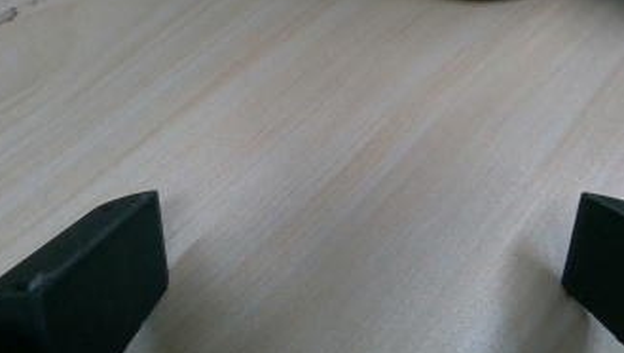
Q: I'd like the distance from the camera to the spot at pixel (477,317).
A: 3.7 in
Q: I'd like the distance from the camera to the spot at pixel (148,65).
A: 5.2 in
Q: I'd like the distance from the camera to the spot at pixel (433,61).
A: 5.1 in
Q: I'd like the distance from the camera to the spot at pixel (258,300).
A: 3.9 in
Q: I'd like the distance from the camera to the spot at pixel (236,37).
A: 5.4 in
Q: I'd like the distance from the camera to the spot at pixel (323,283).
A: 3.9 in
